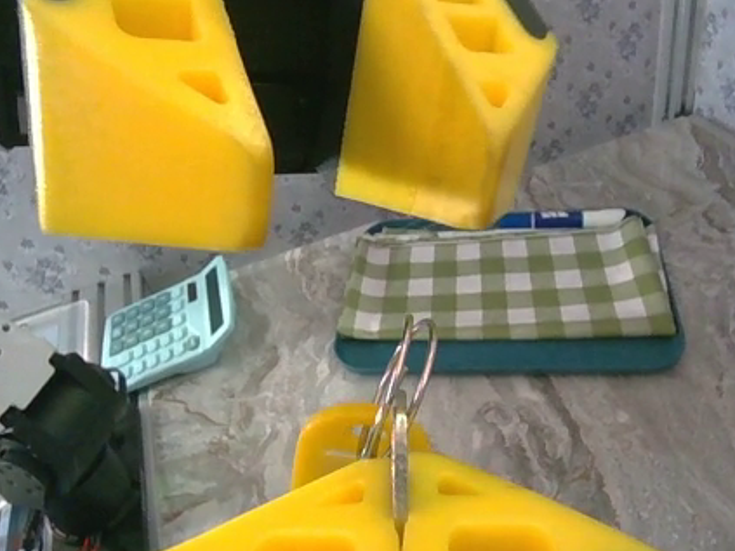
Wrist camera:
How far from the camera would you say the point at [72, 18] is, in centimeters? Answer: 8.2 cm.
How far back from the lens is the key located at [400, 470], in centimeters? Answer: 8.2 cm.
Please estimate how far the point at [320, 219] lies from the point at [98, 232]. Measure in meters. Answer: 0.753 m.
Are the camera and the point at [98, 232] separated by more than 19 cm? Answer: No.
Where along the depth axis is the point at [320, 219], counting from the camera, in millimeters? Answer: 843 mm.
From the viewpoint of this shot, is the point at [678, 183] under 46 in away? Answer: Yes.
